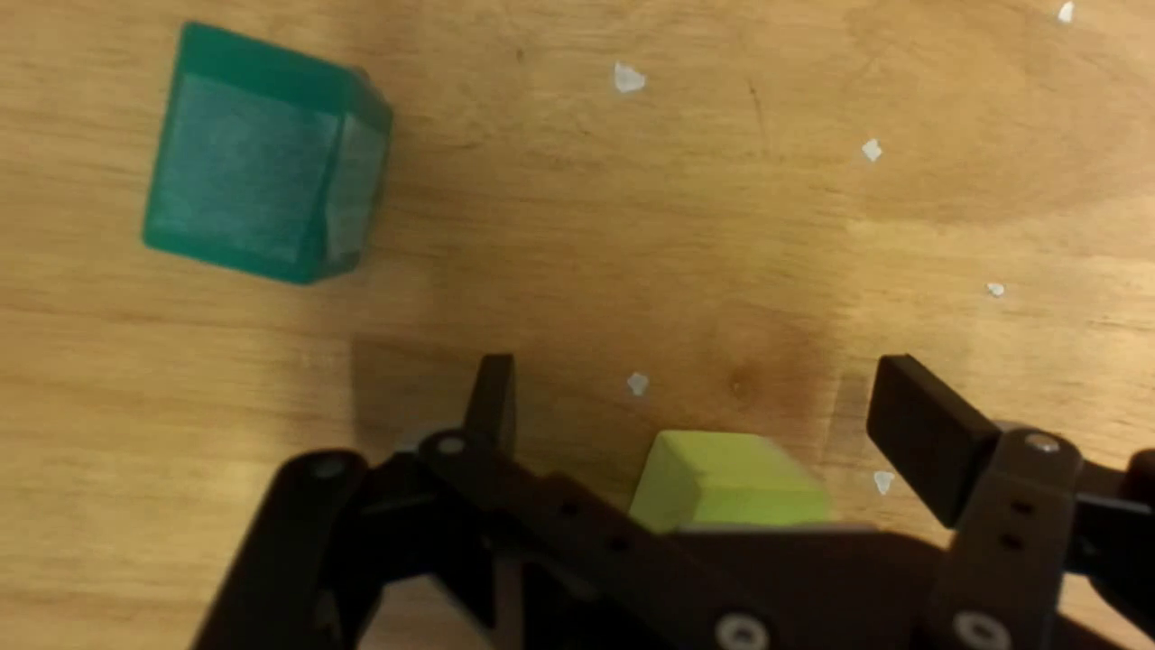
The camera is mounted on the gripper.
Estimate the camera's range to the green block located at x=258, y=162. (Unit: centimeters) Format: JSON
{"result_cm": 11.4}
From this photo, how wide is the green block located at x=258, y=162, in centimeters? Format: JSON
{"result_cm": 4.3}
